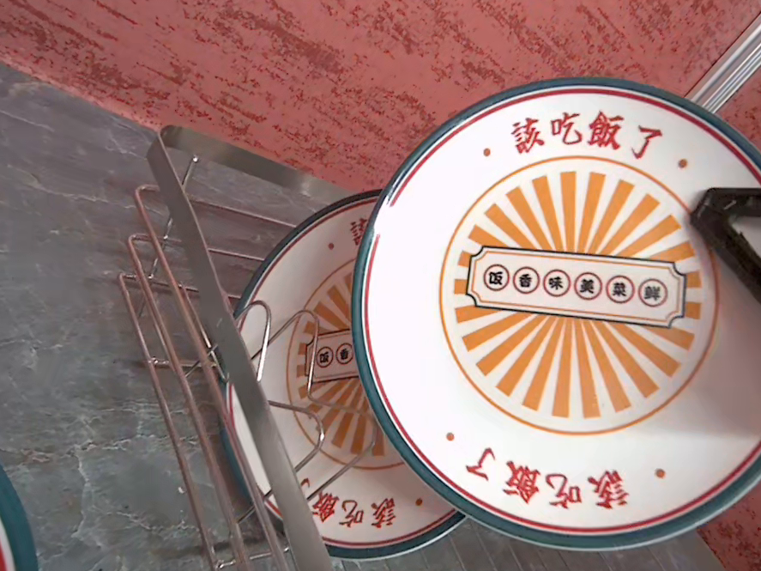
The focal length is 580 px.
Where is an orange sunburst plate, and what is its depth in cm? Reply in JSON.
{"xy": [576, 308], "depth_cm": 24.9}
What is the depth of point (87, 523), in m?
0.257
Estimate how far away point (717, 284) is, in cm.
23.6
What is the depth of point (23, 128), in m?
0.411
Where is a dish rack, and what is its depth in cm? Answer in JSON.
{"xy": [248, 381], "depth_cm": 21.5}
